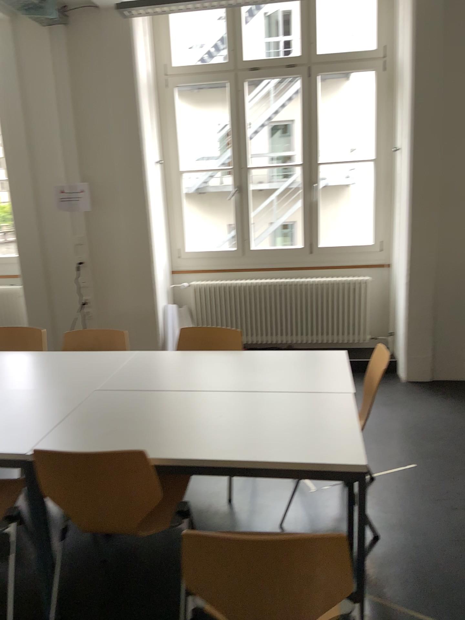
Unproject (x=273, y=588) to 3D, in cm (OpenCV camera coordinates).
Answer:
(11, 74, 133)

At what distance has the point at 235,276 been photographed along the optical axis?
4.81m

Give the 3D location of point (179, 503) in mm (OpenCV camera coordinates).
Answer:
(-200, 766, 1968)

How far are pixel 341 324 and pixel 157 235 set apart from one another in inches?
72.3

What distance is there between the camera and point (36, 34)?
161 inches

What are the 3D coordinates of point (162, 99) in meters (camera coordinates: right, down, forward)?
(-0.61, -1.79, 4.52)

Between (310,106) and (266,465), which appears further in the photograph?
(310,106)

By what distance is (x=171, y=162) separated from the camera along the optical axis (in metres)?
4.71

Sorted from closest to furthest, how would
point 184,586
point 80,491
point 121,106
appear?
point 184,586, point 80,491, point 121,106

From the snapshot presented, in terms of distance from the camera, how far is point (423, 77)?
12.4ft

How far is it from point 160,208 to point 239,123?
3.38 feet

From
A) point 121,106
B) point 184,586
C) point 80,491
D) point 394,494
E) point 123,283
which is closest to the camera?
point 184,586

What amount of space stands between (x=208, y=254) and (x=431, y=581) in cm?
335

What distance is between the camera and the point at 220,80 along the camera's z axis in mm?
4512

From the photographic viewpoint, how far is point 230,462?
1.74 m

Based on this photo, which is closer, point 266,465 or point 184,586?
point 184,586

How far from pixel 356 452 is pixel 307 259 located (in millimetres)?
3136

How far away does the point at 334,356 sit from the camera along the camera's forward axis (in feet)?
8.79

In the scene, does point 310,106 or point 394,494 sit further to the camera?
point 310,106

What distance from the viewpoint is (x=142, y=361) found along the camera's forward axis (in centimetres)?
279

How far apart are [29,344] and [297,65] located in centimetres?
315

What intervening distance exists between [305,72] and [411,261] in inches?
72.8

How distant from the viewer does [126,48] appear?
13.2 ft
